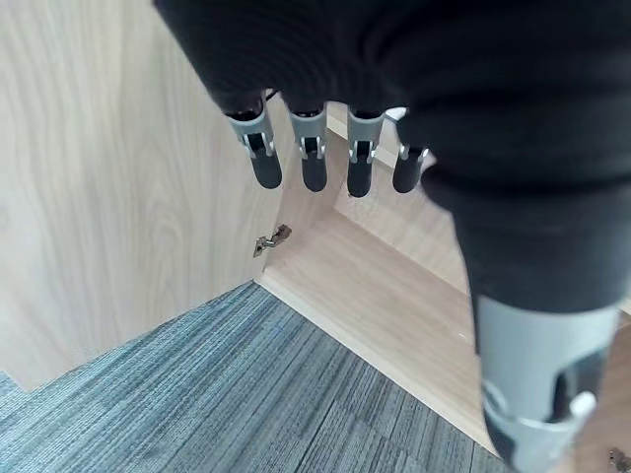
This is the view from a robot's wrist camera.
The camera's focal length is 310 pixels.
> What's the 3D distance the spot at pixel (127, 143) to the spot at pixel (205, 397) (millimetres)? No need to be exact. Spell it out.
three hundred forty-eight millimetres
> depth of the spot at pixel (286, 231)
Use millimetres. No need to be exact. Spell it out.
five hundred sixty-three millimetres
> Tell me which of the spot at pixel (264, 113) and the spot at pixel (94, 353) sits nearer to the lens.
the spot at pixel (264, 113)
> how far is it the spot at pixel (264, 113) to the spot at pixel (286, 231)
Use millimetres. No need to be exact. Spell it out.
four hundred forty-five millimetres
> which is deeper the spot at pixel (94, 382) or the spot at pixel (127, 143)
the spot at pixel (94, 382)
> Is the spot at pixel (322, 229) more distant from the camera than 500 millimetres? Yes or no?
yes
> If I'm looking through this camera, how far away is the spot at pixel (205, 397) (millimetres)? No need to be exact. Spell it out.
four hundred thirty-nine millimetres
